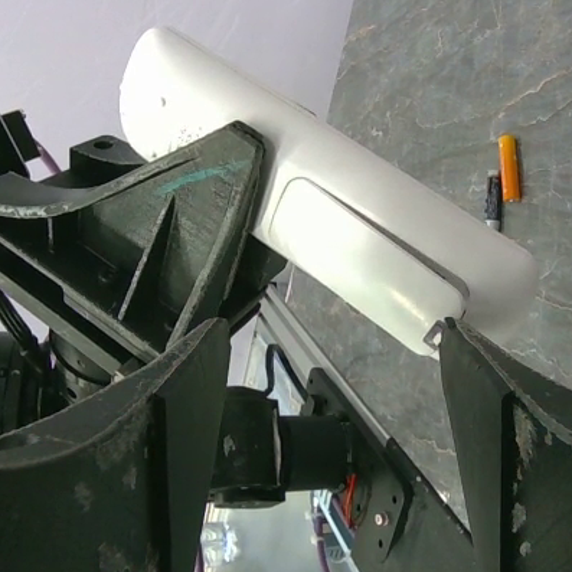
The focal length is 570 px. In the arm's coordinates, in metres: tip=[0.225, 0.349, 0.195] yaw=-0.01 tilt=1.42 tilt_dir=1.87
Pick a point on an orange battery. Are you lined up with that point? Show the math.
Orange battery: at (507, 143)
Where the gripper would land, going straight down: (399, 338)
Gap right in the image ≈ -0.096 m (measured parallel to the ground, though from here the point appears right of the landing spot)
Gap up in the image ≈ 0.159 m
Image right, in the arm's axes = (cos(yaw), sin(yaw)) = (cos(-0.01), sin(-0.01)) = (1.000, -0.010)
Image up, in the arm's axes = (-sin(yaw), cos(yaw)) = (0.010, 1.000)
Move = gap right × image right + gap up × image up = -0.096 × (1.000, -0.010) + 0.159 × (0.010, 1.000) = (-0.094, 0.160) m
New position = tip + move = (0.225, 0.349) + (-0.094, 0.160) = (0.131, 0.509) m
Distance to move = √((-0.094)² + 0.160²) = 0.186 m
Lined up (within 0.02 m)? 0.186 ≥ 0.02, so no
